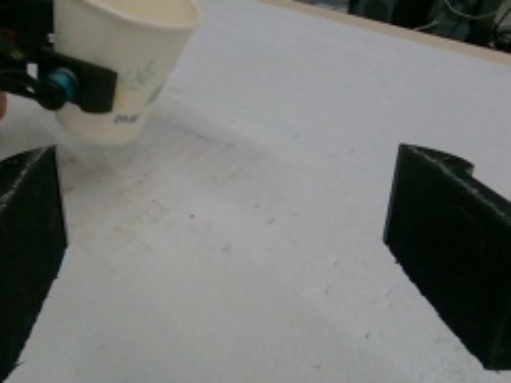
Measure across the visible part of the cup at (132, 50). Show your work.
Actual span ≈ 6.4 cm
Edge pixels: (56, 50), (182, 50)
Span in the image = 182 − 56 = 126 px
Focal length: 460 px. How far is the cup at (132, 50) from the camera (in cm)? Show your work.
Distance = focal length × actual span ÷ span in the image = 460 × 6.4 ÷ 126 = 23.4 cm
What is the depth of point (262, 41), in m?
0.441
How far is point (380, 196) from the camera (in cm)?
26.9
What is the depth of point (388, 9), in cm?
142.9
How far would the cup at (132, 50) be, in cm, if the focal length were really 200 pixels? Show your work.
Distance = focal length × actual span ÷ span in the image = 200 × 6.4 ÷ 126 = 10.2 cm
